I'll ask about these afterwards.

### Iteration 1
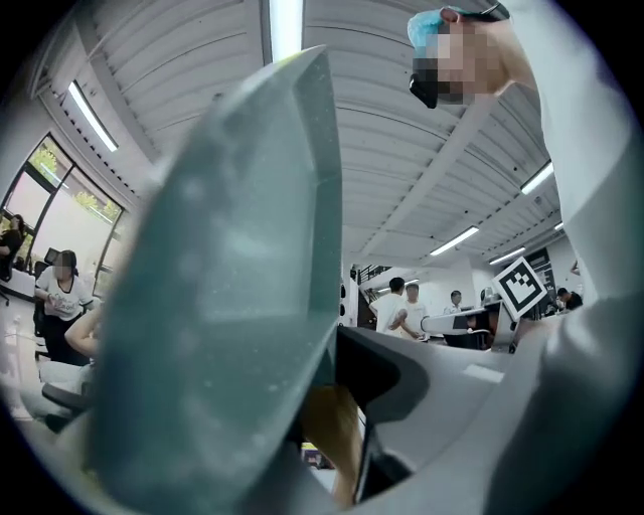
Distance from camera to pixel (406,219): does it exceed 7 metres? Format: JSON {"value": false}

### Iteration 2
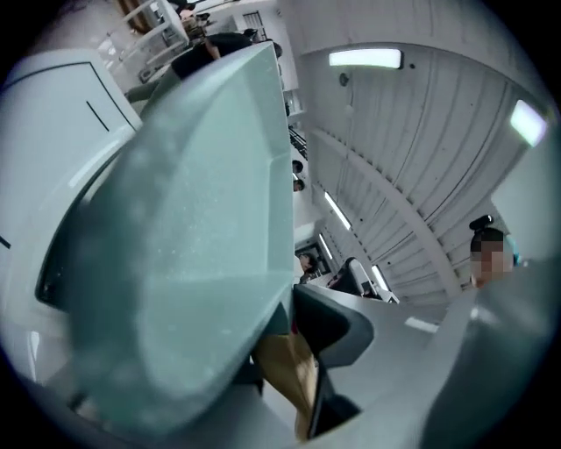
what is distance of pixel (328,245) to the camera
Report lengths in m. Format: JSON {"value_m": 5.04}
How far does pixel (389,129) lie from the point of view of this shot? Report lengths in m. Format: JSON {"value_m": 1.29}
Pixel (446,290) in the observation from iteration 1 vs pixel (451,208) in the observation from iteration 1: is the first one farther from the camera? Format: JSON {"value": true}
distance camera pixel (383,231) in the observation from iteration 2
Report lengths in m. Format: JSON {"value_m": 2.30}
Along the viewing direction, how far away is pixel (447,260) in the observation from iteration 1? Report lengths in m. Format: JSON {"value_m": 4.31}
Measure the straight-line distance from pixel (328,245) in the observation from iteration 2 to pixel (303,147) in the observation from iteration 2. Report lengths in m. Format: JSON {"value_m": 4.03}
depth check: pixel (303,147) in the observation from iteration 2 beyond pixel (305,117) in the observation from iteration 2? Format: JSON {"value": true}
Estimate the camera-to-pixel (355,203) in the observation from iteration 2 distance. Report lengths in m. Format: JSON {"value_m": 3.03}
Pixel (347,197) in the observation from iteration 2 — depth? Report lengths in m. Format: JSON {"value_m": 3.31}
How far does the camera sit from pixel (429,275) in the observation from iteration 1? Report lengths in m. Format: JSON {"value_m": 5.26}
